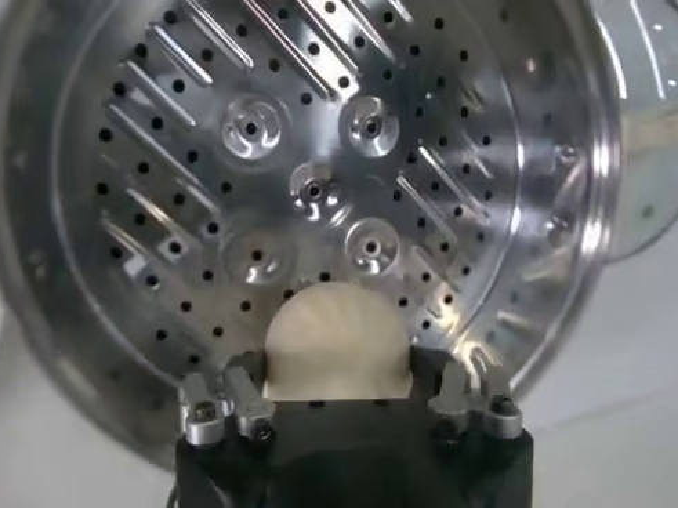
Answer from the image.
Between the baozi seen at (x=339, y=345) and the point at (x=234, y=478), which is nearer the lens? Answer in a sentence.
I'd say the point at (x=234, y=478).

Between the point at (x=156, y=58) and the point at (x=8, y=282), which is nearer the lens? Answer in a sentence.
I'd say the point at (x=8, y=282).

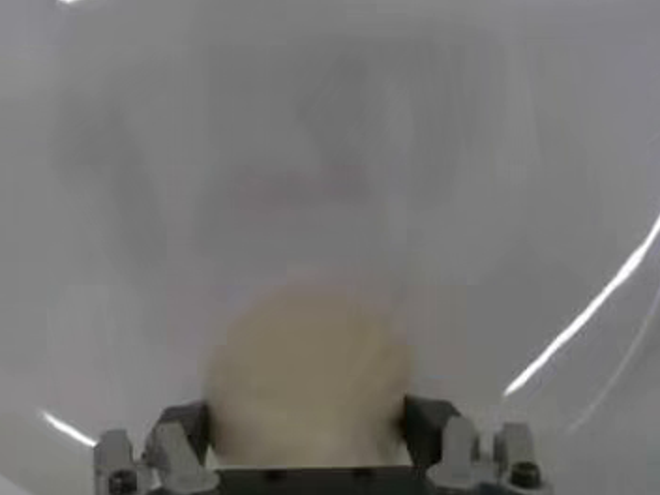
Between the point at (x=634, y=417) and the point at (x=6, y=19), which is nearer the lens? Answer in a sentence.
I'd say the point at (x=6, y=19).

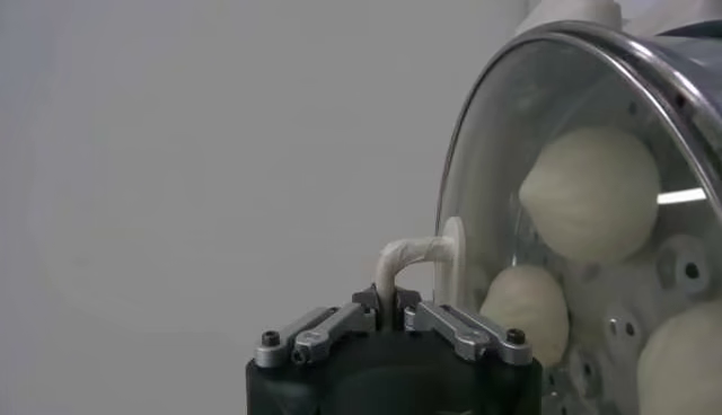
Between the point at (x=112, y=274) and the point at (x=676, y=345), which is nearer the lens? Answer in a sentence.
I'd say the point at (x=676, y=345).

